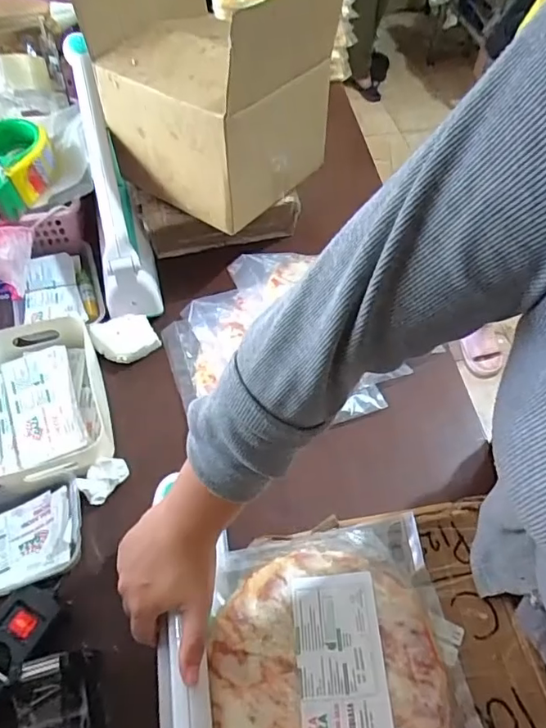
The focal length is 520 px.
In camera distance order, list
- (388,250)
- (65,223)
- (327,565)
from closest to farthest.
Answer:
(388,250), (327,565), (65,223)

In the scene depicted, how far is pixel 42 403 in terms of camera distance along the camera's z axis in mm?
669

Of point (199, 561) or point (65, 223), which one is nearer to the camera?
point (199, 561)

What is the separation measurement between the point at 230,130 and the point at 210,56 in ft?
0.43

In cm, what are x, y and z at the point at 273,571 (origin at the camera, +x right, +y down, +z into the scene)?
(0.1, 19.1, 48.4)

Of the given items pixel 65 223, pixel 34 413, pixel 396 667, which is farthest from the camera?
pixel 65 223

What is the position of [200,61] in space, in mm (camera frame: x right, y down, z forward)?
(-94, -393, 670)

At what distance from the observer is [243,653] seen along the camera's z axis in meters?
0.44

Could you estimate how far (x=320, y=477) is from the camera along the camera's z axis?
654 mm

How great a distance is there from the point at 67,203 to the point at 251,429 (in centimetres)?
56.1

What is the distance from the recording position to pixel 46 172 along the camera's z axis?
2.467 ft

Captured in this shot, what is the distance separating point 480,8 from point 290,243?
6.266 ft

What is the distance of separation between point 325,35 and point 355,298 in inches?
20.59

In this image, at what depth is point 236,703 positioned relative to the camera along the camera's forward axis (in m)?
0.42

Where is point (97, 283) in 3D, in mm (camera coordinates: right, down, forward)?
(-253, -117, 766)

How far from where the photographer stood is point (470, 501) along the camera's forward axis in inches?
20.42

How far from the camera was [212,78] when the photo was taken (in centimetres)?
64.4

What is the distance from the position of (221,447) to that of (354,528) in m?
0.19

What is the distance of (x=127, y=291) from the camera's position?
725 millimetres

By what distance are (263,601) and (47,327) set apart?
45.7 cm

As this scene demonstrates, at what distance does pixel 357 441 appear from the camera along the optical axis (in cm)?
65.2

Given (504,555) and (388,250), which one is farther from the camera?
(504,555)

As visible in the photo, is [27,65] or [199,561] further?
[27,65]
